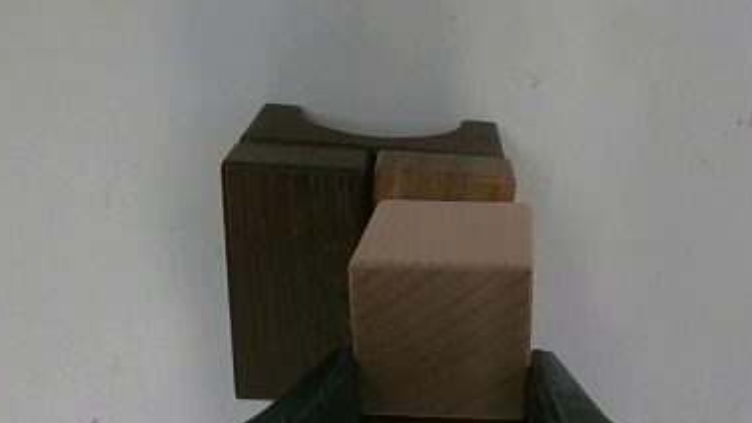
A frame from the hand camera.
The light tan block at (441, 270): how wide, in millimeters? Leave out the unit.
29
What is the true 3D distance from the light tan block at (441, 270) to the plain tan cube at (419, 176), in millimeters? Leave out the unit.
48
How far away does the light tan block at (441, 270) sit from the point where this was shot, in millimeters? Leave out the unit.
124
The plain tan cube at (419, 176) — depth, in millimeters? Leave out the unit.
166
